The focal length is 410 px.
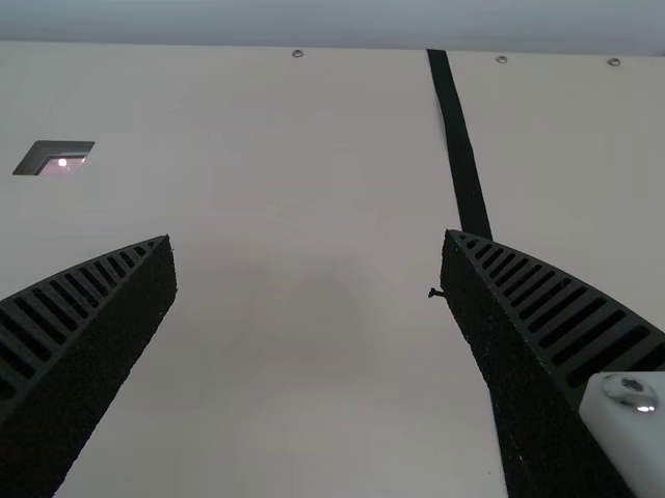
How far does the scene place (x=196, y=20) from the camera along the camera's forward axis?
1.766 ft

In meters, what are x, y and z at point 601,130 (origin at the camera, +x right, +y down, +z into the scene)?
(0.281, -0.125, 0.424)

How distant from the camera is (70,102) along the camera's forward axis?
455 mm

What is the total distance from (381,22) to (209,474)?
0.540 meters

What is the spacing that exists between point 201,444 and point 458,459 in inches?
6.11

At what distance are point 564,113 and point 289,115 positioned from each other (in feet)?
0.981

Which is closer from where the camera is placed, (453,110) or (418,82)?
(453,110)

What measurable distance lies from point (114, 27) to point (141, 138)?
252 millimetres

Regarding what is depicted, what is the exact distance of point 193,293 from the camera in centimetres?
30.9

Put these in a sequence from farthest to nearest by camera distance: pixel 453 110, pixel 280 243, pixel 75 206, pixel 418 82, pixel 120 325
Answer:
pixel 418 82
pixel 453 110
pixel 75 206
pixel 280 243
pixel 120 325

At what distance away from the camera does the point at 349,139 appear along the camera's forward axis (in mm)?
414

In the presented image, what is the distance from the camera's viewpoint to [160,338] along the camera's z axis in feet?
0.941

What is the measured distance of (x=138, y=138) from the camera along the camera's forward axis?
417 mm

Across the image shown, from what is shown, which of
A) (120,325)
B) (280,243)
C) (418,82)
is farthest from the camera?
(418,82)

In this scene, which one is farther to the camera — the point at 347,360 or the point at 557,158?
the point at 557,158

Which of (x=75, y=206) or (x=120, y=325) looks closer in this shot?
(x=120, y=325)

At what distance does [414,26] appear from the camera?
53.5cm

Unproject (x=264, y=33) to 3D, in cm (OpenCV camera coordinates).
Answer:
(-9.3, -29.1, 54.8)

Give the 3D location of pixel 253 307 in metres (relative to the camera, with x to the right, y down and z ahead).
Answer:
(-0.059, 0.043, 0.301)

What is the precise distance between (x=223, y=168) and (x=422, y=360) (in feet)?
0.824

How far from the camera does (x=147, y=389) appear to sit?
0.266 metres

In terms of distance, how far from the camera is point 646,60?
508 mm

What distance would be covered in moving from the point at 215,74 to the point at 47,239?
268mm
